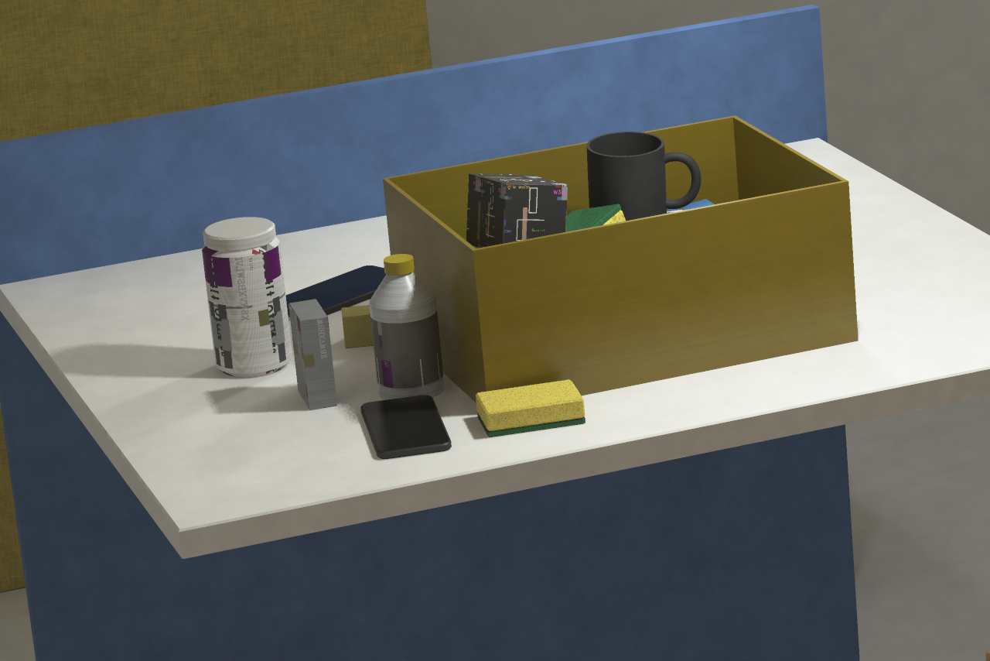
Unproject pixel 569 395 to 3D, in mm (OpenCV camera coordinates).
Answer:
(73, 64, 3635)

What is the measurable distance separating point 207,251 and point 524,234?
35.6cm

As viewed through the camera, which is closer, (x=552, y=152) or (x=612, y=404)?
(x=612, y=404)

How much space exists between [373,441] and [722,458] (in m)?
1.066

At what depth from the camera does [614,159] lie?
380.7cm

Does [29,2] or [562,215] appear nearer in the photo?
[562,215]

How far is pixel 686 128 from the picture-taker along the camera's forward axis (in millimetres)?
3994

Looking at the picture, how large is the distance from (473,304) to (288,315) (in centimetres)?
42.4

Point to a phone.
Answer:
(405, 426)

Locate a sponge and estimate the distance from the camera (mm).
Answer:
(530, 408), 3617 mm

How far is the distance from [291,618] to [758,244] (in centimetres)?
100.2

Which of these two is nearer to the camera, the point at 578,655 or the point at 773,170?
the point at 773,170

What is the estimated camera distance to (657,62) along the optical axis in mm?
4429

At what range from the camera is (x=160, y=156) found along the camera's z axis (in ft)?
13.986

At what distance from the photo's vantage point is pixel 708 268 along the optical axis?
12.197 ft

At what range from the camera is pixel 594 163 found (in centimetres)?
382.5

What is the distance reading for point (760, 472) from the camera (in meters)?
4.625

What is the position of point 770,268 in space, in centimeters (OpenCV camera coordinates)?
(27.7, -6.3, 374.0)

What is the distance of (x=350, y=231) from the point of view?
170.23 inches
